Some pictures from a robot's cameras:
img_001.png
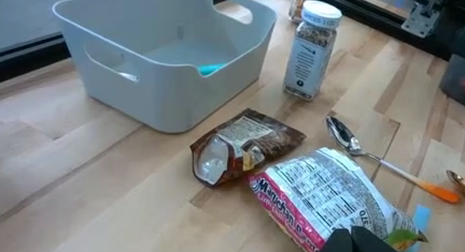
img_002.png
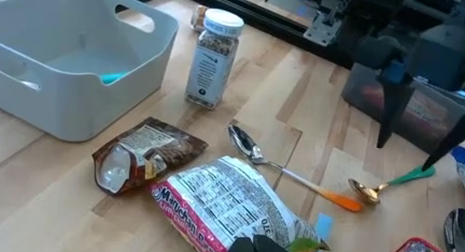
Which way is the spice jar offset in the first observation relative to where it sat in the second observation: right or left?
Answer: Right
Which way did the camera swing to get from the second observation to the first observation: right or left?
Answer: Left
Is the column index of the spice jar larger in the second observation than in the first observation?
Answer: No
